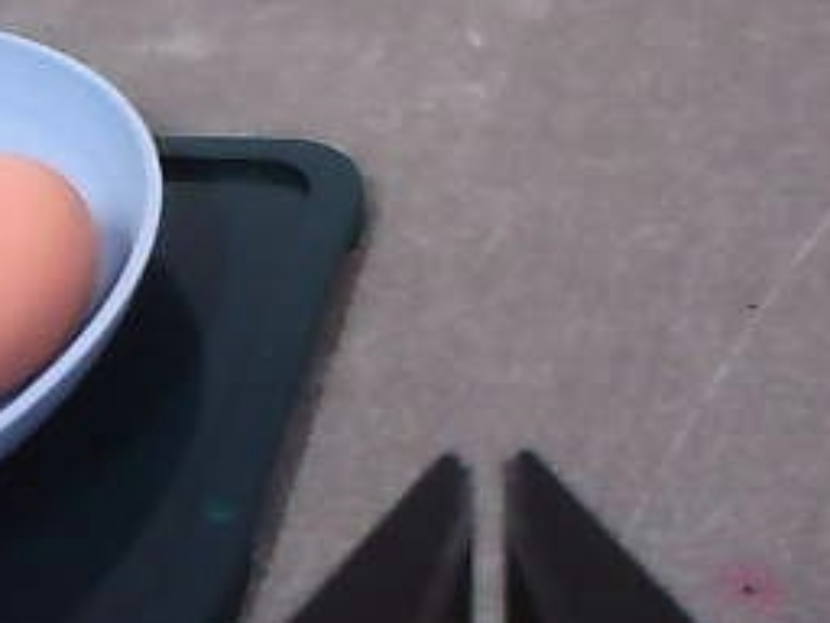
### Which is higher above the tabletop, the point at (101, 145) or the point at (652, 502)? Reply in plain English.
It's the point at (101, 145).

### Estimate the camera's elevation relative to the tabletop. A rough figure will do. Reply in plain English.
It's 21 centimeters up.

